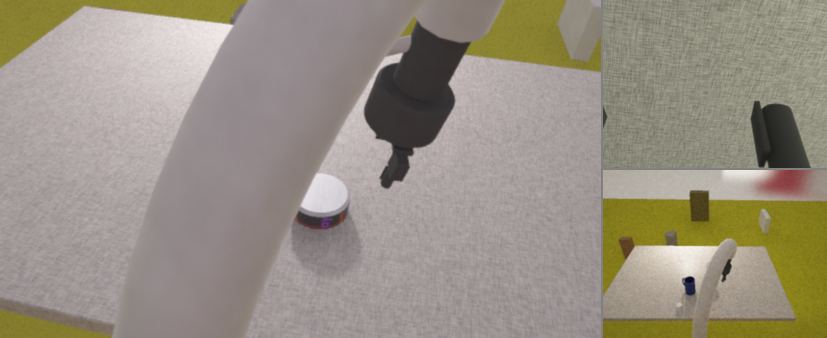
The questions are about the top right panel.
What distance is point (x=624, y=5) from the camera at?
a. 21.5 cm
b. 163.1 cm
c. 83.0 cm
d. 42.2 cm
a. 21.5 cm
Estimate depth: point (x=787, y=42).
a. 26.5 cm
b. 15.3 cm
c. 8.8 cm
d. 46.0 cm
a. 26.5 cm
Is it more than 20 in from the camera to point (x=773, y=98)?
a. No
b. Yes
a. No
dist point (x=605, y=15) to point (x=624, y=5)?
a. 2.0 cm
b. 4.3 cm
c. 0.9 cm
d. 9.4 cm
a. 2.0 cm
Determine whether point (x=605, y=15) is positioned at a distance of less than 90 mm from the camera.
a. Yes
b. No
b. No
